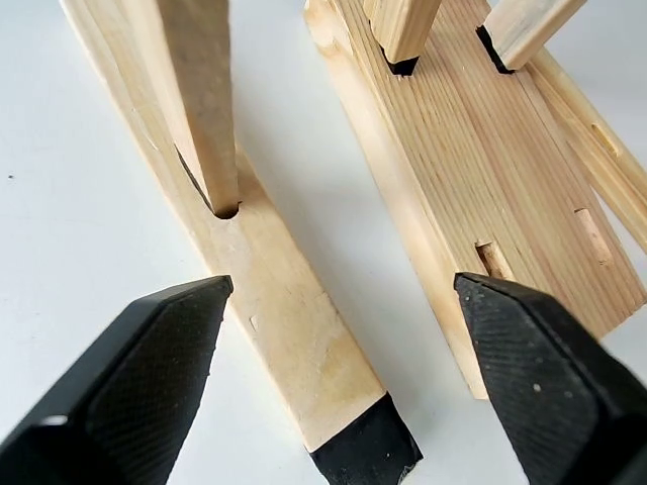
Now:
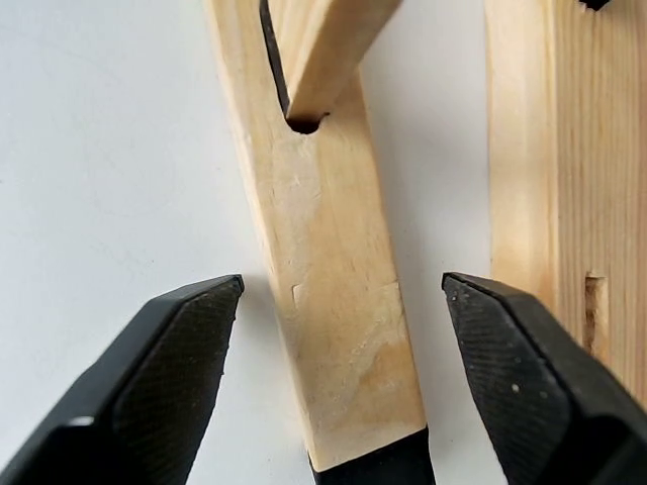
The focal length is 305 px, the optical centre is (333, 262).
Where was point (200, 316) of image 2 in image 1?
on the gripper
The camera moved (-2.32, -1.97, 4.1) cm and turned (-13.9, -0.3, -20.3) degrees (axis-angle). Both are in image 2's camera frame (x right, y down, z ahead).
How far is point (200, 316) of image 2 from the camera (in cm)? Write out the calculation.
Same point in image 1: it moves with the camera, so can't triangulate
Depth: about 7.7 cm
